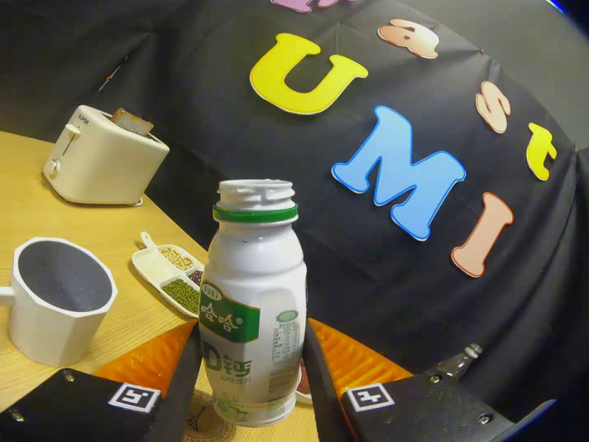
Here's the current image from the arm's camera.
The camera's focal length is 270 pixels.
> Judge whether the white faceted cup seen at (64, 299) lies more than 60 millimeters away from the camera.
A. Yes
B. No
A.
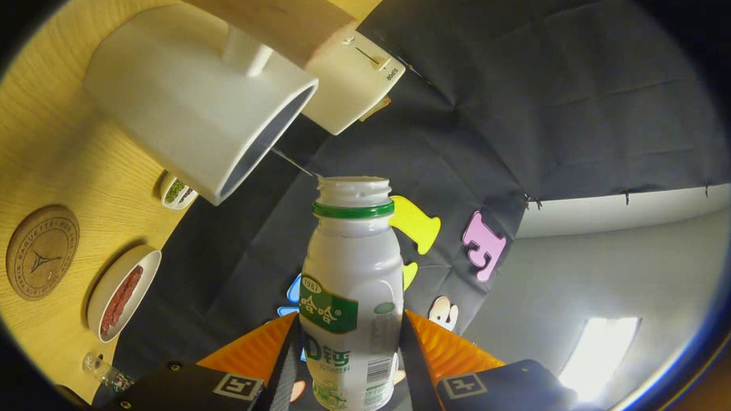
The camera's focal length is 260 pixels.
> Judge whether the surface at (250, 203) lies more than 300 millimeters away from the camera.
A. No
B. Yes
B.
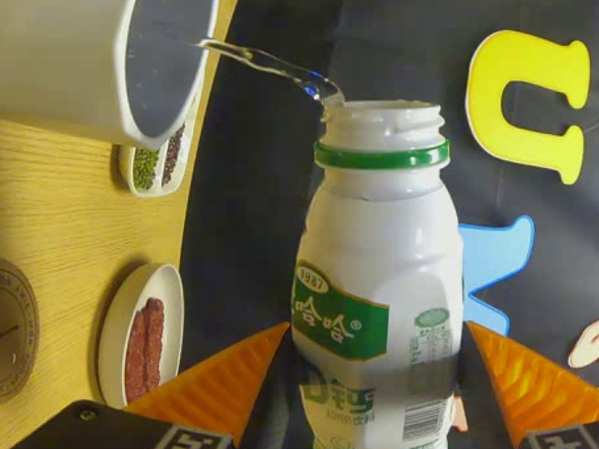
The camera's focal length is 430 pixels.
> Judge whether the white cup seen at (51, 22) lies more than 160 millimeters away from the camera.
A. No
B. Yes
A.
